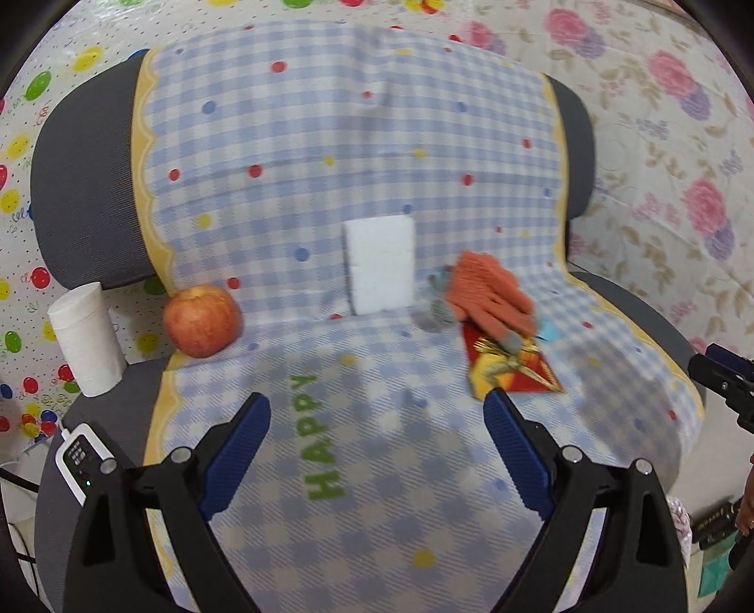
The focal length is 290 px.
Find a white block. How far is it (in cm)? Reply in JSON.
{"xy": [381, 245], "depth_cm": 28.3}
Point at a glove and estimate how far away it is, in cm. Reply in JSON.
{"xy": [483, 292], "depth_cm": 28.4}
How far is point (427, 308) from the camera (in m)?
0.322
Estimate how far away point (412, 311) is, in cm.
31.8
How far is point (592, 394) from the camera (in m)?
0.208
